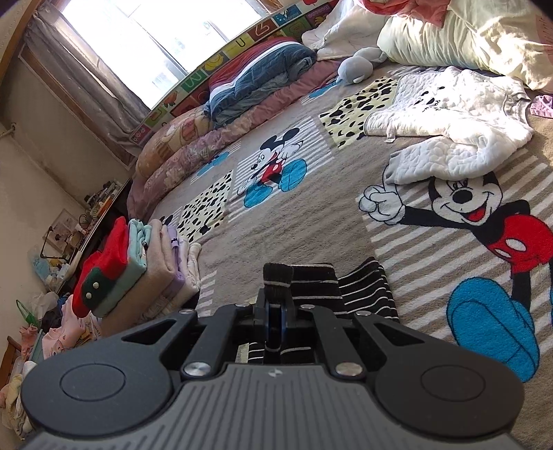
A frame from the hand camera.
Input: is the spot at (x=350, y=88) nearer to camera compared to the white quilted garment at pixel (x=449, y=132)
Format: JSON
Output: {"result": false}
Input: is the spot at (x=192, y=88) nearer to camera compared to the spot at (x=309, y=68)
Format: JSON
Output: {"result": false}
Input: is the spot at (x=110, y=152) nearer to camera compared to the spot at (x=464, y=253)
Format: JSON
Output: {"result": false}
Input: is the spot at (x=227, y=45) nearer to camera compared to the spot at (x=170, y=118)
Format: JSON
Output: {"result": true}
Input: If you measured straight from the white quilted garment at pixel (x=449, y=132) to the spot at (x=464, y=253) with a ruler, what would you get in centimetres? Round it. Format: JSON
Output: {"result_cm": 21}
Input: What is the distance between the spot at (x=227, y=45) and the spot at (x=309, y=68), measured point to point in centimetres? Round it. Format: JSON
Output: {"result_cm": 62}
